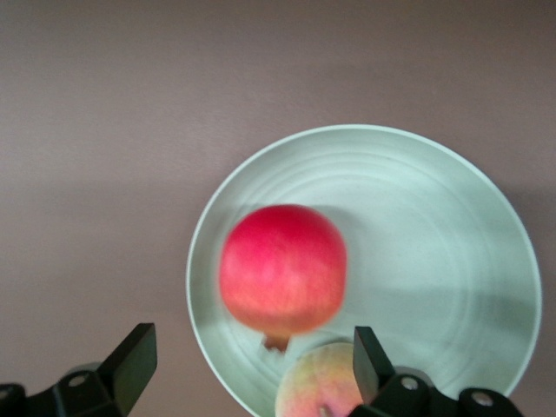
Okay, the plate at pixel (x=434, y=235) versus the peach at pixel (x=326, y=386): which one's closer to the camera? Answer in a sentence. Pretty sure it's the peach.
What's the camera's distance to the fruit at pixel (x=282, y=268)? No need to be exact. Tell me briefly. Close to 18 cm.
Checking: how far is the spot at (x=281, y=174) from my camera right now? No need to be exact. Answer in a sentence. I'd say 24 cm.
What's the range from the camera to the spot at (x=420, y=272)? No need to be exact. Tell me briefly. Around 23 cm.
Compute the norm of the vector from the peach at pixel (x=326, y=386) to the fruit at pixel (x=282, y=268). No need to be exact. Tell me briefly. Roughly 8 cm in a straight line.
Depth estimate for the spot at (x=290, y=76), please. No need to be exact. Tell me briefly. Looks like 24 cm.
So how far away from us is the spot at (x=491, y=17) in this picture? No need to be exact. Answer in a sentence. The depth is 21 cm.
